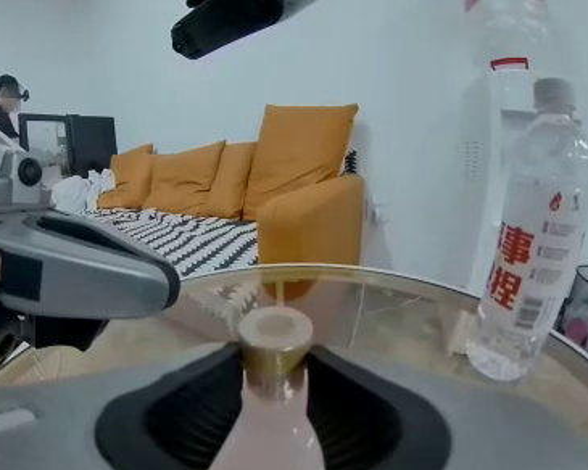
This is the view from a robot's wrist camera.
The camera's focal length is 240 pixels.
1. Where in the image do you see a gold cap, and how far from the camera (in mm)?
(276, 343), 95mm
2. Would you say point (276, 111) sits under 1600mm away from the camera?
Yep.
3. what's the real distance point (377, 285) to point (263, 71)
About 1136mm, straight-line.
